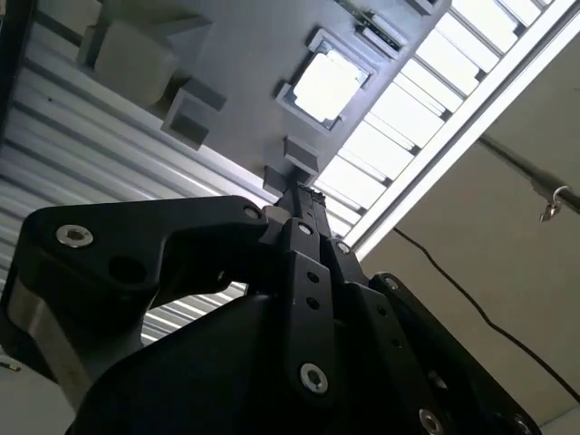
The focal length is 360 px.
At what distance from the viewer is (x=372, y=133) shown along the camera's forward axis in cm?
32.7

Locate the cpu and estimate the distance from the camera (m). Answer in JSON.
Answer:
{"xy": [328, 83], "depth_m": 0.283}

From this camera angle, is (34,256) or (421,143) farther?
(421,143)

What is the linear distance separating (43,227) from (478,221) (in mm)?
1502

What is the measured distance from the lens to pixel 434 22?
0.889 ft

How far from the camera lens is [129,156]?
0.34m

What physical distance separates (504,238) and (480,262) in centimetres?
13.4

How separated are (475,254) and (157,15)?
58.35 inches

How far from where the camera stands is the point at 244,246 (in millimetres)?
108

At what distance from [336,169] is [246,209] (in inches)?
9.66

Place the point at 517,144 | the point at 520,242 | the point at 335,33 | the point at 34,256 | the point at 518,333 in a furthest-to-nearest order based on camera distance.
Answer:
the point at 518,333 → the point at 520,242 → the point at 517,144 → the point at 335,33 → the point at 34,256

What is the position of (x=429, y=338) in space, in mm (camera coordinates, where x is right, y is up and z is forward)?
(38, -33, 98)

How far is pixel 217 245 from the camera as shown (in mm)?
100

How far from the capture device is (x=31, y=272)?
0.217ft

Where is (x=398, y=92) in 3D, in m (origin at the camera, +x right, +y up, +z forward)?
(0.094, 0.107, 0.309)

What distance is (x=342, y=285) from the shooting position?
104 millimetres

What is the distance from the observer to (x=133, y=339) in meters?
0.07

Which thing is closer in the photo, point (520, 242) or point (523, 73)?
point (523, 73)
